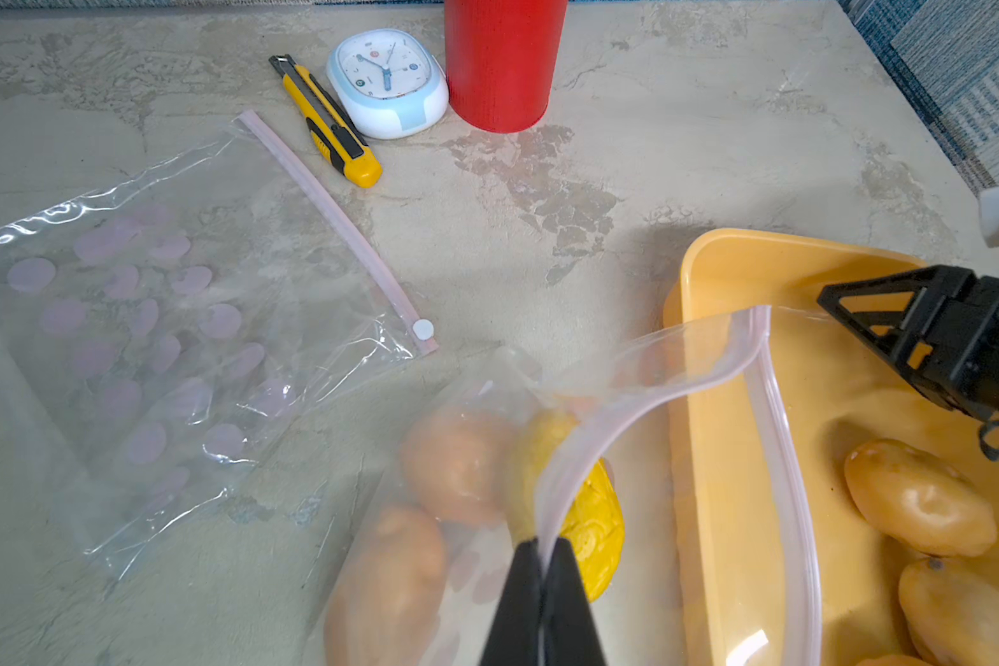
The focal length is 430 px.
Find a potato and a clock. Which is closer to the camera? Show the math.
Potato: at (913, 497), depth ~ 28.0 cm
Clock: at (387, 77), depth ~ 38.7 cm
Comparison: 28.0 < 38.7
Closer to the camera: potato
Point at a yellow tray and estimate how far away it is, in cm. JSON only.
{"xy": [850, 402], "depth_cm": 36.6}
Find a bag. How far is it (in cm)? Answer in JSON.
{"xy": [188, 304], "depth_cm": 31.5}
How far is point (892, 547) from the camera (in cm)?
32.0
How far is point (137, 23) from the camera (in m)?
0.41
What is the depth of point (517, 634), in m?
0.07
